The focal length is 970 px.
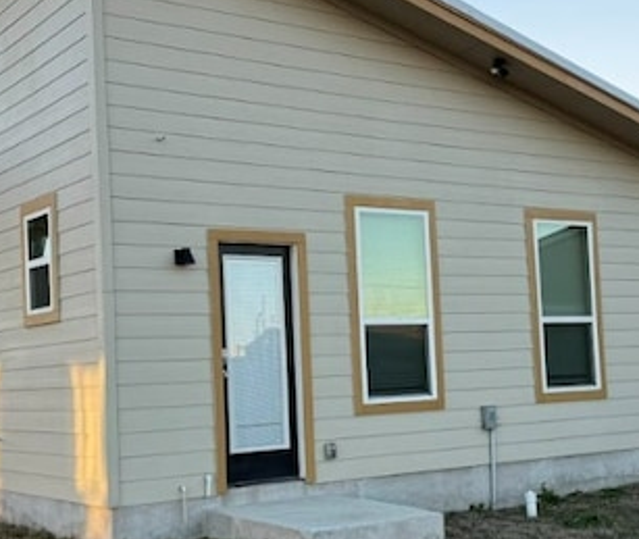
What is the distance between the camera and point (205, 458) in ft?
22.6

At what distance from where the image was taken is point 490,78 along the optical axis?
930 centimetres

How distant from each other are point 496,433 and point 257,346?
2635 mm

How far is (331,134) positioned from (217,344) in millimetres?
2128

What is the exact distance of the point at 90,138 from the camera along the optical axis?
6.62m

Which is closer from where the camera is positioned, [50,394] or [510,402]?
[50,394]

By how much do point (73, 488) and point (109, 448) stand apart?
0.62 metres

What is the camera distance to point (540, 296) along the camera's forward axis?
9473 millimetres

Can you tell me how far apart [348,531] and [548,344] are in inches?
158

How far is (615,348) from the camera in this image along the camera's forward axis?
32.5ft

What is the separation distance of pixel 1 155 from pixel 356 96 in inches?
120

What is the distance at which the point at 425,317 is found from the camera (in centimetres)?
851

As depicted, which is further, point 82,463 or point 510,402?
point 510,402

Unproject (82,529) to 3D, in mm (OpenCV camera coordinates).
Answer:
(-1692, 1857, 6680)

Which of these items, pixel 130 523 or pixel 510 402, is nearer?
pixel 130 523

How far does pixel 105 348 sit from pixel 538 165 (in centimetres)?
500

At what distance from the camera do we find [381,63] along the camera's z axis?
28.1ft

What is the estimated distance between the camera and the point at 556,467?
9247mm

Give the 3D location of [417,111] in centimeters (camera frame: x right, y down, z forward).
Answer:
(85, -139, 877)

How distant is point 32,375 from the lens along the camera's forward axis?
24.0ft

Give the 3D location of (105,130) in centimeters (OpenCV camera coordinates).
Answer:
(-149, -96, 661)
